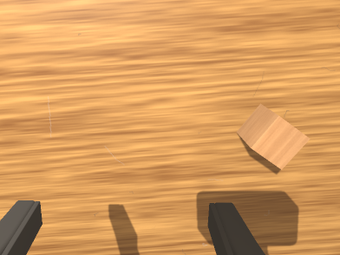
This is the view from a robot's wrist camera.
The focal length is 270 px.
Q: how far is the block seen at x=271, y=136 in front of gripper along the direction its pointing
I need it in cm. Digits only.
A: 6.9
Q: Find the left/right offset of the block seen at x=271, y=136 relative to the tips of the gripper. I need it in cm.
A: right: 9.9
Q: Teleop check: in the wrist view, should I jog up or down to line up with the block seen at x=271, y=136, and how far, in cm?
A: up: 1.0
